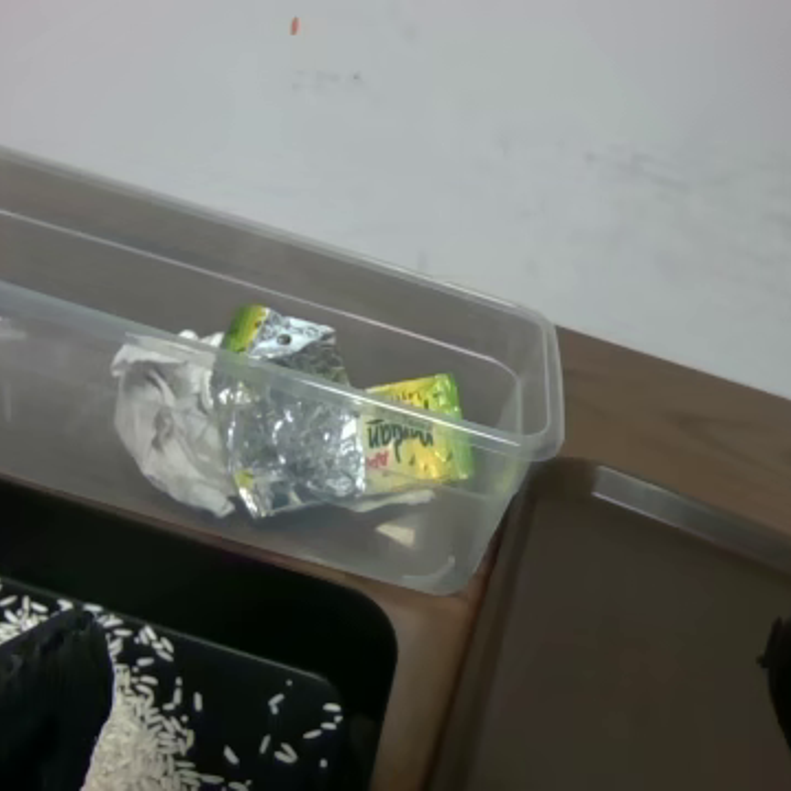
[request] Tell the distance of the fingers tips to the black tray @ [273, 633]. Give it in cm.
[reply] 19.4 cm
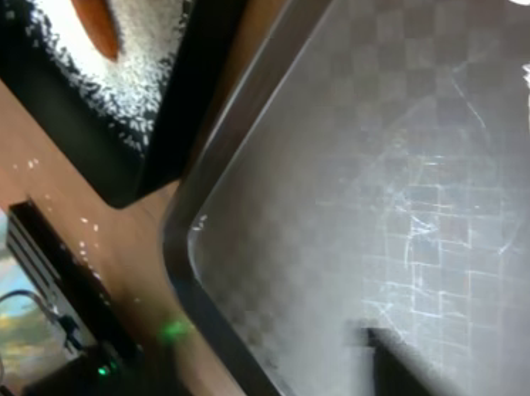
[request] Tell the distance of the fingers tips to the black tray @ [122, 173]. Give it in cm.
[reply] 25.6 cm
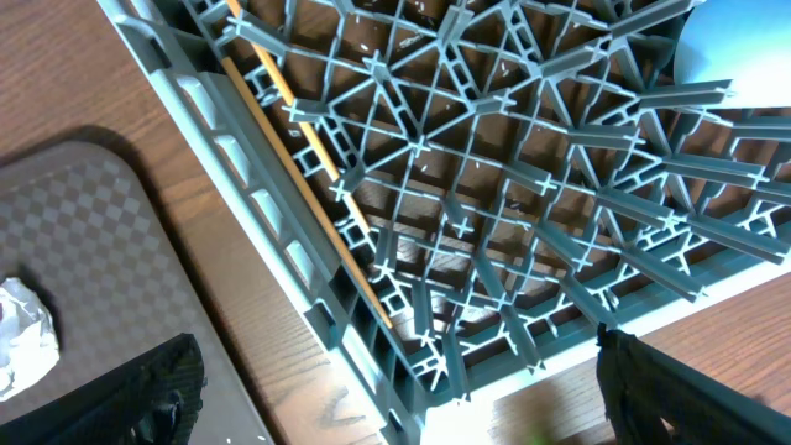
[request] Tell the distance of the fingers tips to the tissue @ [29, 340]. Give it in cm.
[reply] 39.4 cm
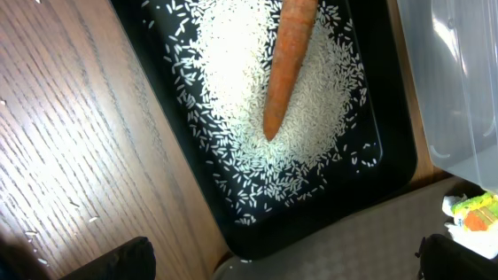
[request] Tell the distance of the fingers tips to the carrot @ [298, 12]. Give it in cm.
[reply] 18.1 cm
